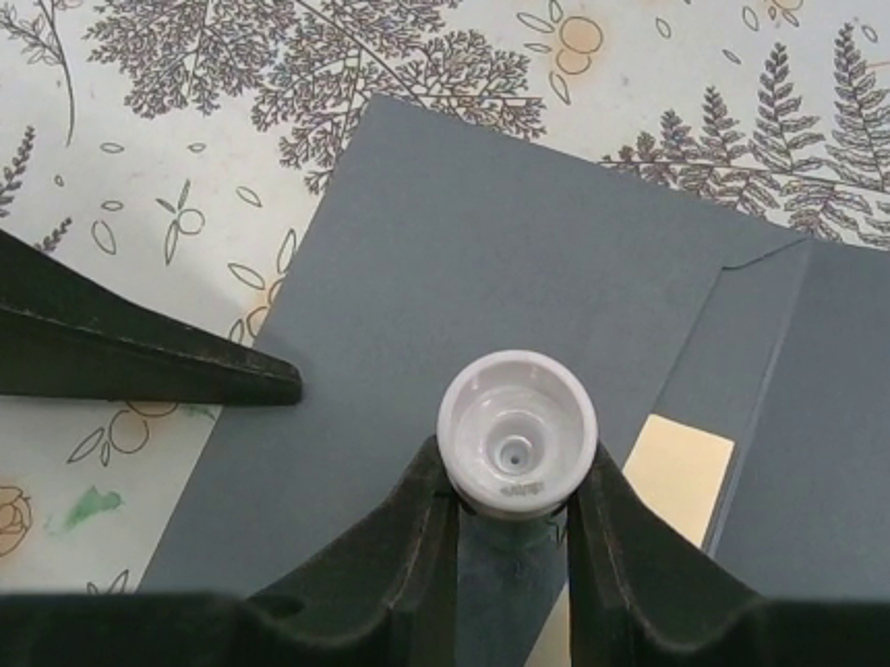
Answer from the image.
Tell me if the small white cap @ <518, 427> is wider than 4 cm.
nope

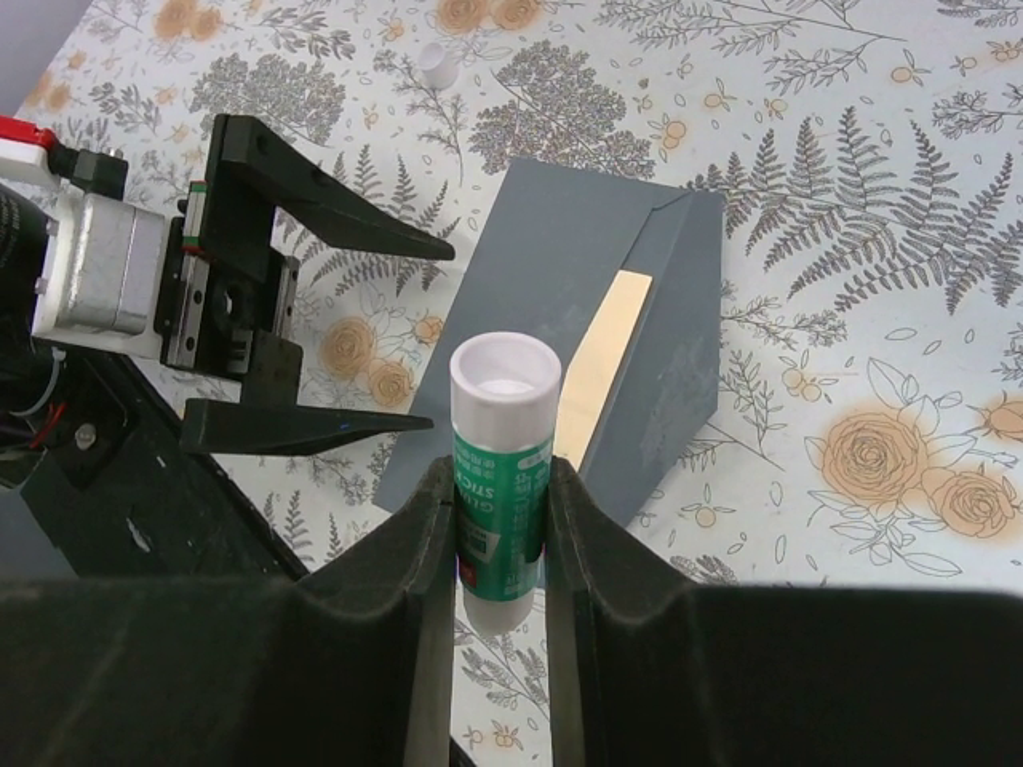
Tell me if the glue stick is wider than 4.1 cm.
nope

